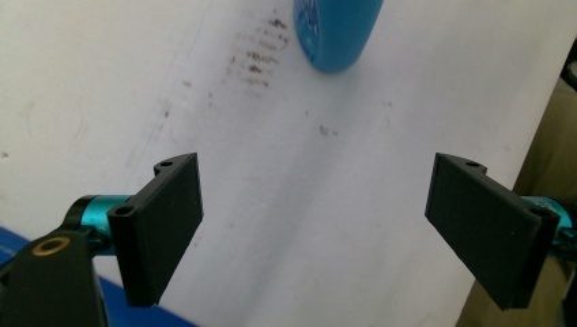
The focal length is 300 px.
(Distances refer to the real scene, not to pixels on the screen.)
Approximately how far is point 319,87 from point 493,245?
20.1 centimetres

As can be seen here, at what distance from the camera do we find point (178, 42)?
260 millimetres

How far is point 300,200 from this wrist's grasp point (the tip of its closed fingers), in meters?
0.137

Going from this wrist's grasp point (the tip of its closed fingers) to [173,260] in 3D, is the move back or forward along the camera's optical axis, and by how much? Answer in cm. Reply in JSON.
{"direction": "back", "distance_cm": 3.0}

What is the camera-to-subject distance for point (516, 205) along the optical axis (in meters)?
0.068

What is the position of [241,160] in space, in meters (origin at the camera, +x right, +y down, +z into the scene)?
(-0.040, -0.003, 0.252)

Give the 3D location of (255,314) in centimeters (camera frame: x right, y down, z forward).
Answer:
(-2.8, 12.4, 24.3)

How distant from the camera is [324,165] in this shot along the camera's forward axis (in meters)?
0.249

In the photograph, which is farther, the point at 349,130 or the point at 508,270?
the point at 349,130

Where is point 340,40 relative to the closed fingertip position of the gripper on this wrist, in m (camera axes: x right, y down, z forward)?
(0.025, -0.089, 0.082)

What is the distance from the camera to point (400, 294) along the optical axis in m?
0.241

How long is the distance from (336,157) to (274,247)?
0.092 m

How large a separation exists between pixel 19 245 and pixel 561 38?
48.9 centimetres

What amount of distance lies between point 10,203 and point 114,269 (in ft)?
0.361

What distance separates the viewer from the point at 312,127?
9.92 inches

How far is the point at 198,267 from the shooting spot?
0.247 meters

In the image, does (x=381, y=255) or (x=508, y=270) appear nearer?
(x=508, y=270)

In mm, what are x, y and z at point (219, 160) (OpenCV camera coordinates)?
(-59, -3, 252)

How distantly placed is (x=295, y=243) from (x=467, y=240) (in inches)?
6.81

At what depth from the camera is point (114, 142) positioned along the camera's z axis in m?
0.256

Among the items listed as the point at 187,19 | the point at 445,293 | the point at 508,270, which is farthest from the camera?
the point at 187,19

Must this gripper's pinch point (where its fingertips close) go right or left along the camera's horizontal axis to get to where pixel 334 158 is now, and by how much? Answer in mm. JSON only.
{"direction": "right", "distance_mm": 29}

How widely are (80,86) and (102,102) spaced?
1.00 inches

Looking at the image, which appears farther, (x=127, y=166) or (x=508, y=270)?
(x=127, y=166)

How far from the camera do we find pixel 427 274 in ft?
0.793

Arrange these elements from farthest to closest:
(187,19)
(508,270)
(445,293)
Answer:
1. (187,19)
2. (445,293)
3. (508,270)

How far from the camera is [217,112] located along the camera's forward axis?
0.255 metres
